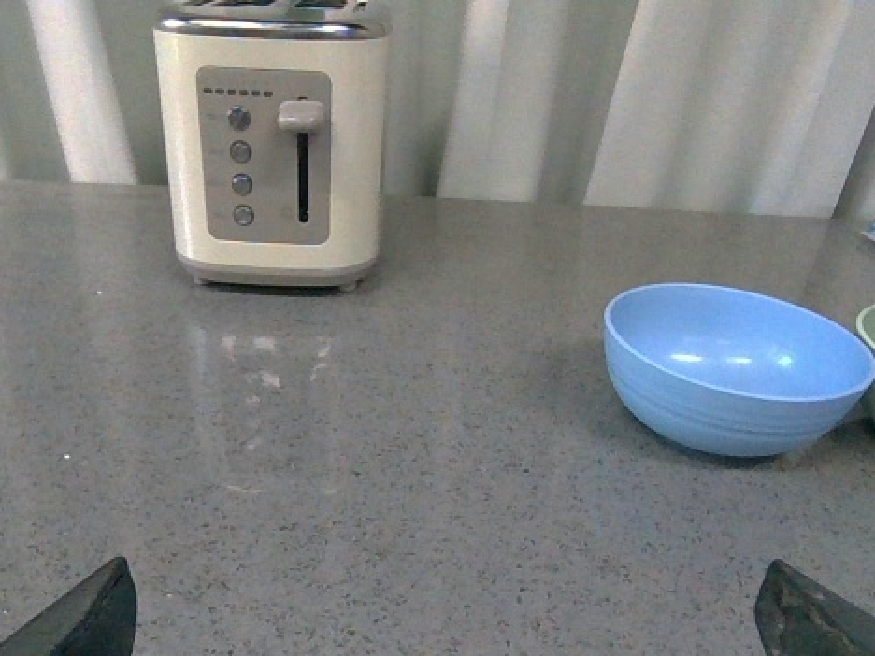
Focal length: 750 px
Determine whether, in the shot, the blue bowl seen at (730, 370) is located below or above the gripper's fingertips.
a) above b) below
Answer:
a
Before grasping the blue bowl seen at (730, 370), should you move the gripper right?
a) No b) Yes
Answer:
b
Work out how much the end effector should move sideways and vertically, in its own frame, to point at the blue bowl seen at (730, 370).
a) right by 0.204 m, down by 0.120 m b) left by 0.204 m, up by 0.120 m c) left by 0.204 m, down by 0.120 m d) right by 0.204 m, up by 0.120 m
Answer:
a
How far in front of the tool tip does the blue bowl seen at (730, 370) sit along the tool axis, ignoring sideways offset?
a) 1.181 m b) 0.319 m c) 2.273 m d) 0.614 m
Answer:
b
